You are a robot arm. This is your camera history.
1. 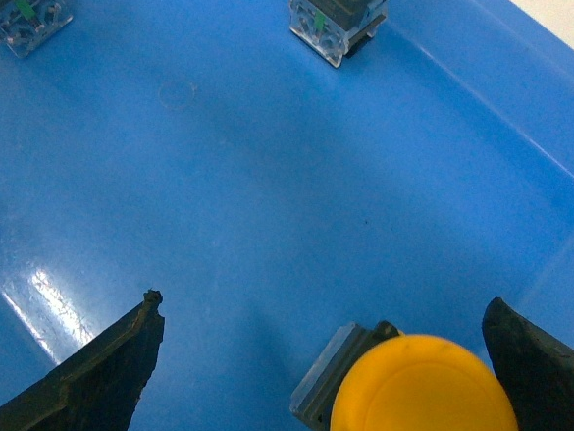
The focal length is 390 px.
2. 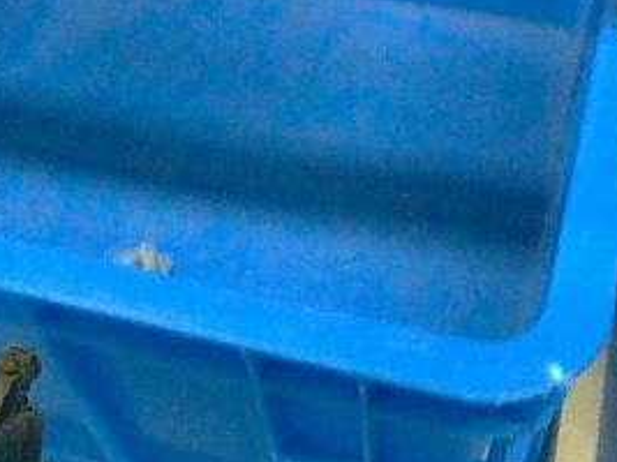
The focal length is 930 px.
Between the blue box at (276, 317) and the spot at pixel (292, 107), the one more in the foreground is the blue box at (276, 317).
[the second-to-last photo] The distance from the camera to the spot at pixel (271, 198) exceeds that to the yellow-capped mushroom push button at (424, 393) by 8.8 centimeters.
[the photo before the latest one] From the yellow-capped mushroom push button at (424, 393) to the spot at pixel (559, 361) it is 2.8 centimeters.
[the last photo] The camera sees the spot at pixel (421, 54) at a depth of 48.7 centimeters.
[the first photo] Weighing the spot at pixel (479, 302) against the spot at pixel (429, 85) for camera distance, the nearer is the spot at pixel (479, 302).
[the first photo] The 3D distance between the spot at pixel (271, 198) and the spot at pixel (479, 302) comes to 9.3 centimeters.
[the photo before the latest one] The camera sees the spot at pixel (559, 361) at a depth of 7.6 centimeters.
